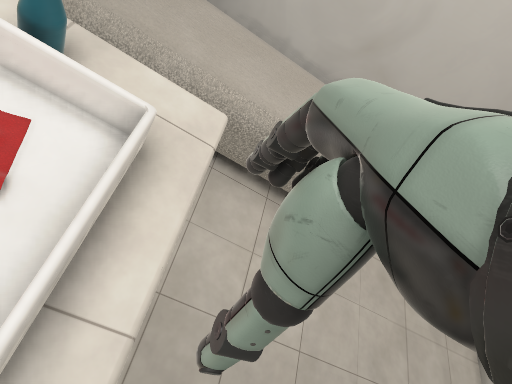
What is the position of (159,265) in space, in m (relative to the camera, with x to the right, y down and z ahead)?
(-0.119, 0.090, 0.418)

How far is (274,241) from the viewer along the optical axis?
3.98 inches

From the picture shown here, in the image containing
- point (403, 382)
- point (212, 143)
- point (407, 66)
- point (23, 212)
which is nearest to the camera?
point (23, 212)

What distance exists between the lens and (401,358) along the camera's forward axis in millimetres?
1584

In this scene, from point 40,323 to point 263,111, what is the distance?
112.0 cm

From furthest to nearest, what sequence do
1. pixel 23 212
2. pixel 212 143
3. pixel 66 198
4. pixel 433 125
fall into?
1. pixel 212 143
2. pixel 66 198
3. pixel 23 212
4. pixel 433 125

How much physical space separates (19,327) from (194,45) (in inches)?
47.22

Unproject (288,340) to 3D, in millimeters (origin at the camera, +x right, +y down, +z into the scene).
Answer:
(127, 582, 1334)

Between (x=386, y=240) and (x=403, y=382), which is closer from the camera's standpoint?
(x=386, y=240)

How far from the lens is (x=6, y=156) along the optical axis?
374 millimetres

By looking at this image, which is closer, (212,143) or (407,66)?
(212,143)

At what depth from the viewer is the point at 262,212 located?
5.133 feet

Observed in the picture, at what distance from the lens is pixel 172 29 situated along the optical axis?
4.092 ft

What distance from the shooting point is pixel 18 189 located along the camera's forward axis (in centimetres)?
36.6

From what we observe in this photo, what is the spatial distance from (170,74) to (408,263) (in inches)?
51.20

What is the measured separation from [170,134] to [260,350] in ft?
1.426

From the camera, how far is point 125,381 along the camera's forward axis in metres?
1.005

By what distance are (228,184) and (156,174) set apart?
106.6cm

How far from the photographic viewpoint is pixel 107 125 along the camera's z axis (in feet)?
1.490

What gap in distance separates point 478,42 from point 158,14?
4.454ft

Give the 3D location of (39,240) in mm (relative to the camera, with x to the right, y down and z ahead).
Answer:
(-225, 51, 354)

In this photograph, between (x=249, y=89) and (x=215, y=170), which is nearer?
(x=249, y=89)

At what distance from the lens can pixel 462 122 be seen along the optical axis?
0.068m
